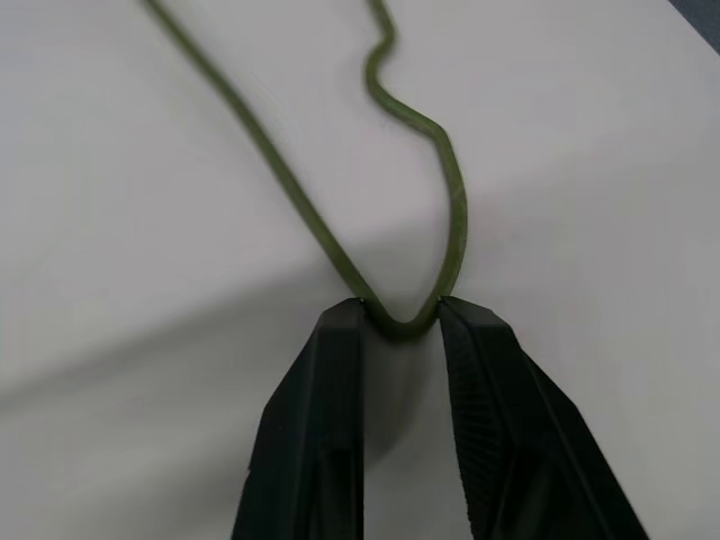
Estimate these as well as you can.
How far does the surface at x=325, y=394 lie from the point of view of this shot? Give it in mm. Digits only. 65
How far does the surface at x=404, y=423 lie from the point of view of this shot? Give it in mm. Digits only. 92
How far does the surface at x=379, y=340 lie from the point of view of this shot? Give it in mm. Digits only. 98
How far does the surface at x=511, y=343 lie from the point of view of this shot? Give it in mm. Digits only. 73
How far does the surface at x=448, y=186 lie from the point of view of this shot? Give it in mm. Digits only. 109
